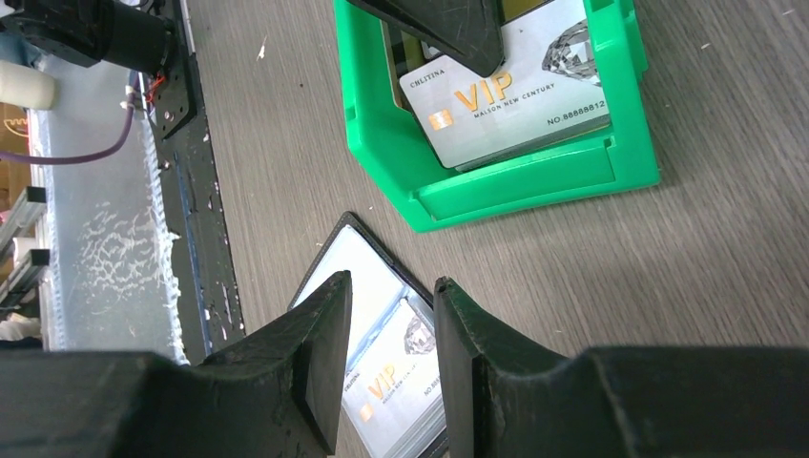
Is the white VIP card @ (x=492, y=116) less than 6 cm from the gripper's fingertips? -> No.
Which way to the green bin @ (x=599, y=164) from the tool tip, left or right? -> Should be right.
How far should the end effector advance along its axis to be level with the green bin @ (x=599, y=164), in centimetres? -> Looks like 4.6 cm.
